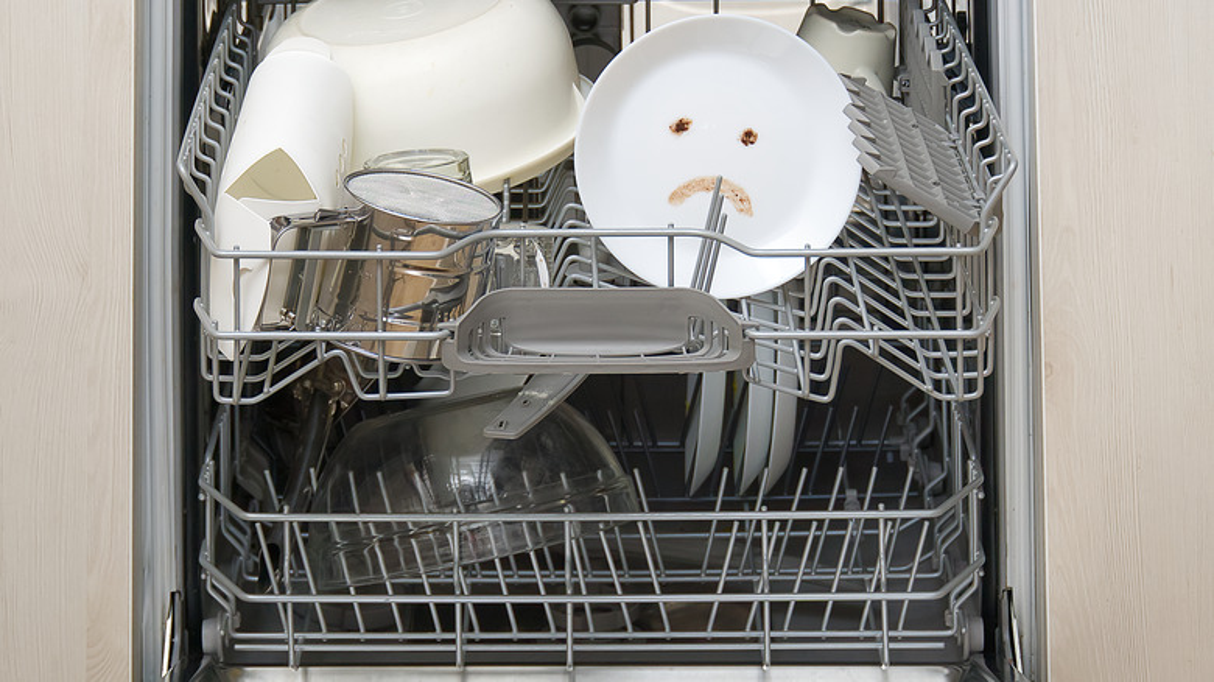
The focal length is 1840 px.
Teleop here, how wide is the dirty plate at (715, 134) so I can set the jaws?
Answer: 0.19 meters
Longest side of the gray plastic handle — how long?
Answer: 0.18 meters
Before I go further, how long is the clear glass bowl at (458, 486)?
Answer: 0.23 meters
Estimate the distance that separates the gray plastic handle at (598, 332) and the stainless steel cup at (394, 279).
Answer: 0.14 meters
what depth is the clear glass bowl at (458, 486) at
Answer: 1.32 meters
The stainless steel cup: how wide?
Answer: 0.13 meters
